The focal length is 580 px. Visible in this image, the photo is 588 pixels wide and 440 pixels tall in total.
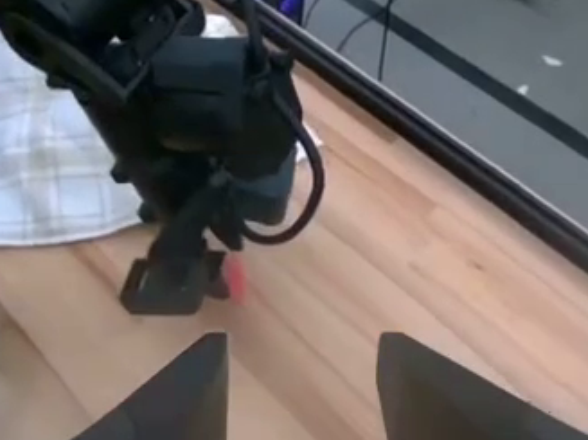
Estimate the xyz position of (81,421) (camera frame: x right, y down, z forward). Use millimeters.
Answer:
(-162, 153, 425)

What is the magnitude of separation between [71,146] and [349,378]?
1.077ft

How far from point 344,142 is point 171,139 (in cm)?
29.6

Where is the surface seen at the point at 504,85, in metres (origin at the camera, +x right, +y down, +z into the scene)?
(0.630, -0.404, 1.822)

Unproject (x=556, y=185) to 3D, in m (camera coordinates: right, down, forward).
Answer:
(0.704, -0.090, 1.622)

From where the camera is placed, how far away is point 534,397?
464 millimetres

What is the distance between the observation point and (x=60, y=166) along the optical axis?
529mm

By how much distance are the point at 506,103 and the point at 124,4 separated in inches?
65.13

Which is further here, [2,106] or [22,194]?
[2,106]

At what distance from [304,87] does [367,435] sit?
360 mm

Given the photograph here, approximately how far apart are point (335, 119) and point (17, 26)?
0.363 meters

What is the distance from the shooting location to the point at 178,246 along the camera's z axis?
384mm

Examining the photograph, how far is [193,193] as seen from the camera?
387 mm

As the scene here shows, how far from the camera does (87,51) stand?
29.4 cm

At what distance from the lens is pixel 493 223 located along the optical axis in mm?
550

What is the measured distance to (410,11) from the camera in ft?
6.532

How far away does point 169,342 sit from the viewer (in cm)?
46.5

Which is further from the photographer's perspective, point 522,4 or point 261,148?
point 522,4

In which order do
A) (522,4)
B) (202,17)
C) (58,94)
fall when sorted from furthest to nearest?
(522,4), (58,94), (202,17)

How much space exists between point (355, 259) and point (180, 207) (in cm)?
18.9

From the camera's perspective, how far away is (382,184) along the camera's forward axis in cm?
56.5

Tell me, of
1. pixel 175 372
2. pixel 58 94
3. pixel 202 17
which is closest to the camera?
pixel 175 372

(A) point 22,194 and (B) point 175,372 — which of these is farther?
(A) point 22,194
